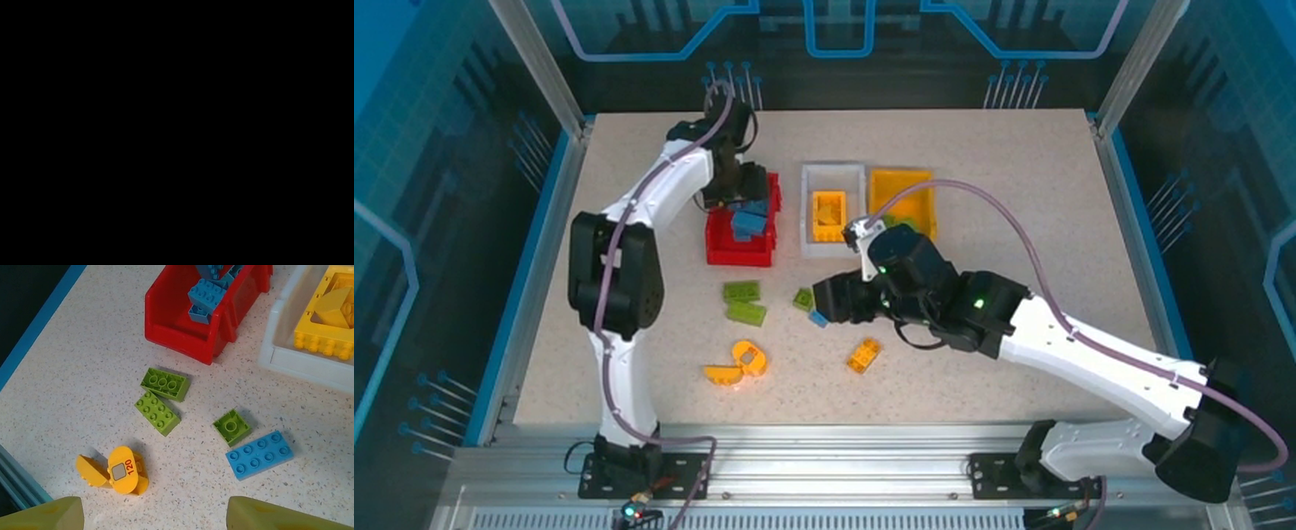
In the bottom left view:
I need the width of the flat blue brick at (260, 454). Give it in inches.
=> 1.3 in.
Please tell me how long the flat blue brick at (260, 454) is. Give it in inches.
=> 2.5 in.
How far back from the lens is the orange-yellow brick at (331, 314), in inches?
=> 10.8 in.
